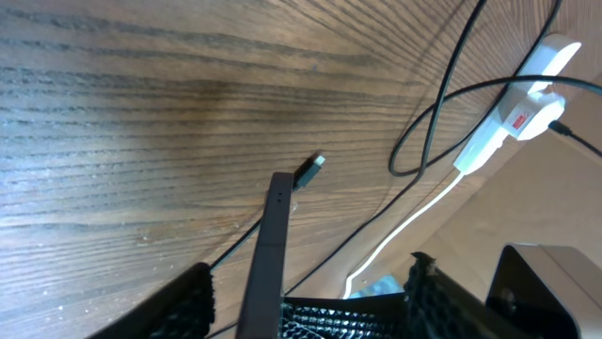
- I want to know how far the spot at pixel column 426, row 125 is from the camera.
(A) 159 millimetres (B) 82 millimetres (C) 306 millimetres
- (C)
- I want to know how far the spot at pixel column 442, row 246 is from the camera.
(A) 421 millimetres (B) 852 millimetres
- (B)
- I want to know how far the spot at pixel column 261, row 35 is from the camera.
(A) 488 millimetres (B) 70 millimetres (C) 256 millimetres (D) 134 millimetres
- (D)
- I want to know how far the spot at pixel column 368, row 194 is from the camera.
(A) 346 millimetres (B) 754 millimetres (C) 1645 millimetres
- (A)
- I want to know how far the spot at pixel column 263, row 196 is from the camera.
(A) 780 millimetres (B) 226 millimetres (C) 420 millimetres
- (B)
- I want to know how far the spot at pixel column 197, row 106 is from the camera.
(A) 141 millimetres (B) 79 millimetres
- (A)
